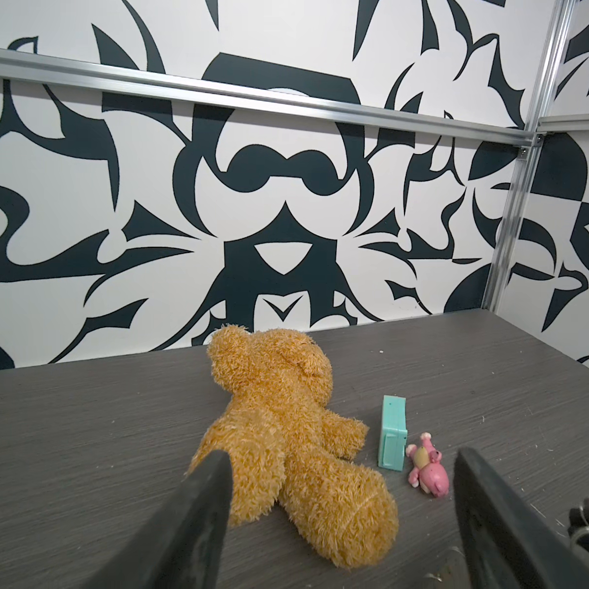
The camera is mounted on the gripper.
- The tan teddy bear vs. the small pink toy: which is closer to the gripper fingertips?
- The tan teddy bear.
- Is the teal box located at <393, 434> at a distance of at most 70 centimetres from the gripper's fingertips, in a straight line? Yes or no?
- Yes.
